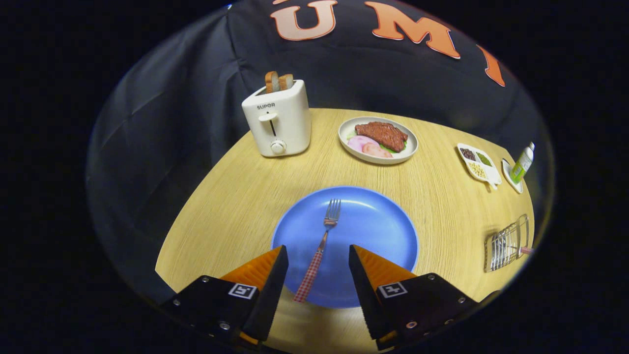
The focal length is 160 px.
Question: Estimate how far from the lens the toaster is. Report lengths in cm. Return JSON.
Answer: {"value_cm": 28.6}

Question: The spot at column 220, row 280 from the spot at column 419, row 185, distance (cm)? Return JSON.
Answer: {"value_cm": 34.4}

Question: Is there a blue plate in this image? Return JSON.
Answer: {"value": true}

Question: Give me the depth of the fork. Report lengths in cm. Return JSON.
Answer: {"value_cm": 17.1}

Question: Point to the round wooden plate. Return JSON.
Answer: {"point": null}

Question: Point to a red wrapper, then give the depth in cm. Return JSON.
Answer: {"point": null, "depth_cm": null}

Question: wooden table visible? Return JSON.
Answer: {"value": true}

